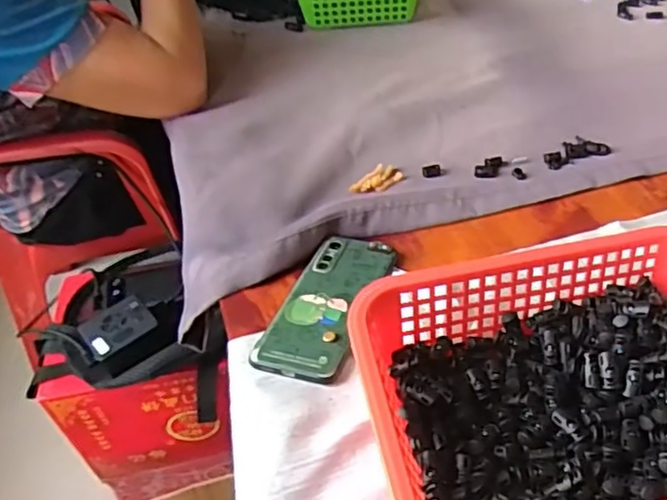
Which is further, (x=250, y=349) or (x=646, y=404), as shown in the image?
(x=250, y=349)

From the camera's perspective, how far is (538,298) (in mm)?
458

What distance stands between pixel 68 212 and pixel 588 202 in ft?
2.146

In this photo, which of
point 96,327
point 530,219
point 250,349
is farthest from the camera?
point 96,327

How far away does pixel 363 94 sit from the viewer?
81.5cm

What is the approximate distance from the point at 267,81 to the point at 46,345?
428 mm

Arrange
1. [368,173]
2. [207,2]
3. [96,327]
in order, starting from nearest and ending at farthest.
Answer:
[368,173] < [96,327] < [207,2]

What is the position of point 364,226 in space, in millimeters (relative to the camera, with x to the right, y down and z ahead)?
(32, -23, 590)

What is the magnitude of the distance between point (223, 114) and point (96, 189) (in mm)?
213

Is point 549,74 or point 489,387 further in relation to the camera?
point 549,74

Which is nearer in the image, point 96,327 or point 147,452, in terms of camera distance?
point 96,327

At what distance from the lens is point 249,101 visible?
80.1 cm

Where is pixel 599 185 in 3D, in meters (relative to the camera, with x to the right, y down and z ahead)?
(0.287, -0.071, 0.619)

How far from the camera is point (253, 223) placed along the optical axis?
2.001ft

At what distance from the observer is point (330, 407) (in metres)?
0.455

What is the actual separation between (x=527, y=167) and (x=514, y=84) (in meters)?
0.183

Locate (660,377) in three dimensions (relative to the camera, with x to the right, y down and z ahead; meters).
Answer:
(0.232, 0.090, 0.393)

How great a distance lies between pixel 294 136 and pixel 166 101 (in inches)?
5.62

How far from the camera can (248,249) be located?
56.4cm

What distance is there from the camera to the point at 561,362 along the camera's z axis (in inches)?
16.97

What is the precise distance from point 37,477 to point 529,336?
0.874 metres

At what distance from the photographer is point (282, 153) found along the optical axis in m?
0.700

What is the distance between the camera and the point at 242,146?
2.369 feet
